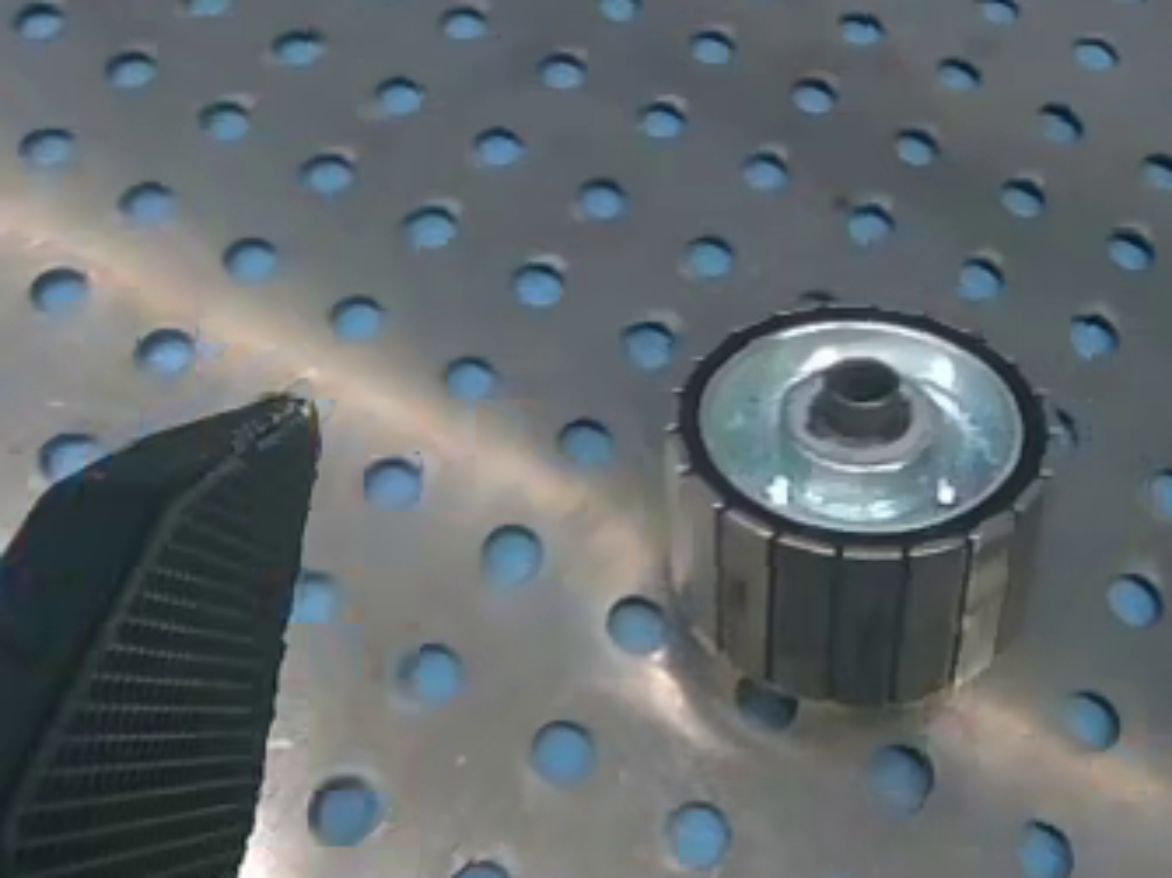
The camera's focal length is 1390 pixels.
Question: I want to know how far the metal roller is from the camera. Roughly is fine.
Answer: 16 cm

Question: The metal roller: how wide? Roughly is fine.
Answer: 4 cm

